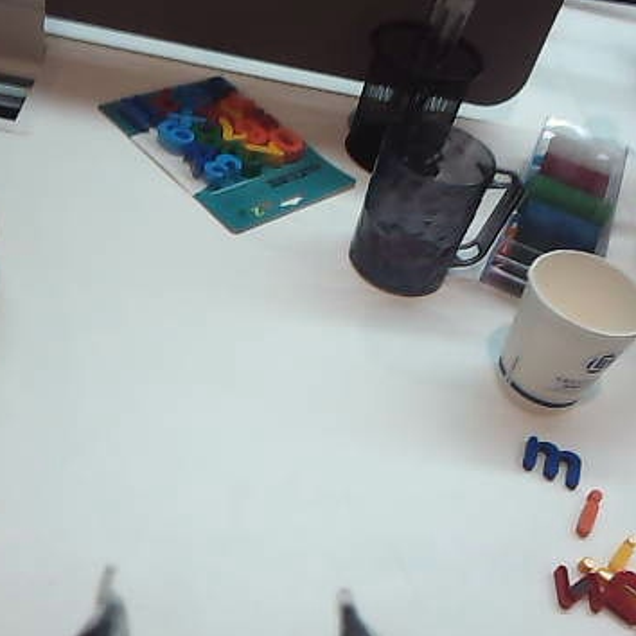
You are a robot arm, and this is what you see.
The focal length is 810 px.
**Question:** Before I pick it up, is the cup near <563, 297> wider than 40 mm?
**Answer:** Yes.

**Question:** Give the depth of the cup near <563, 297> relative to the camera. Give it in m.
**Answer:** 0.506

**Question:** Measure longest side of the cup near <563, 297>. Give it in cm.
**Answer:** 9.7

